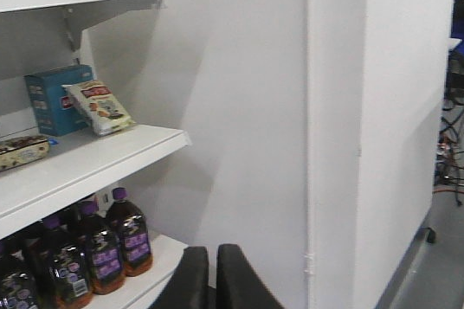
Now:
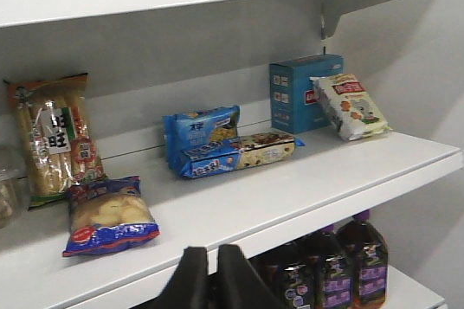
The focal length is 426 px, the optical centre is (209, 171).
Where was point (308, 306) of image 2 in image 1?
[83, 280]
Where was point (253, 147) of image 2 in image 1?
[6, 150]
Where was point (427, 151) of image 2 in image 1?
[159, 136]
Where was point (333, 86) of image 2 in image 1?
[82, 91]
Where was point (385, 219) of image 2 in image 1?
[165, 200]
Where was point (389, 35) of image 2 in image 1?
[134, 46]
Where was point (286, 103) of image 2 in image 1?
[45, 109]
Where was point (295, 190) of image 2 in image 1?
[44, 180]
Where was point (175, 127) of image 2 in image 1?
out of view
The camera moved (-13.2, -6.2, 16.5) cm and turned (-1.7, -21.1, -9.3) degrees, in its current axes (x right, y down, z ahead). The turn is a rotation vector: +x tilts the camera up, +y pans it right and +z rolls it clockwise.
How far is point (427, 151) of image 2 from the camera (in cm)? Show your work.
Match in image 1: (159, 136)
Lens distortion: small
Without the rotation = (159, 136) rotated by (1.7, 21.1, 9.3) degrees = (326, 127)
Parallax in x = 326 - 427 = -101 px
Pixels from centre = 326 - 209 = 117 px
Depth = (focal length * move right - pixels from centre * move ahead) / parallax = (426 * (-13.2) - 117 * 16.5) / (-101) = (-5623.2 - 1930.5) / (-101) = -7553.7 / (-101) = 74.8 cm
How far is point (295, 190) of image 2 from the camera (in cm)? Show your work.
Match in image 1: (44, 180)
Lens distortion: small
Without the rotation = (44, 180) rotated by (1.7, 21.1, 9.3) degrees = (209, 154)
Parallax in x = 209 - 295 = -86 px
Pixels from centre = 209 - 209 = 0 px
Depth = (focal length * move right - pixels from centre * move ahead) / parallax = (426 * (-13.2) - 0 * 16.5) / (-86) = (-5623.2 - 0) / (-86) = -5623.2 / (-86) = 65.4 cm
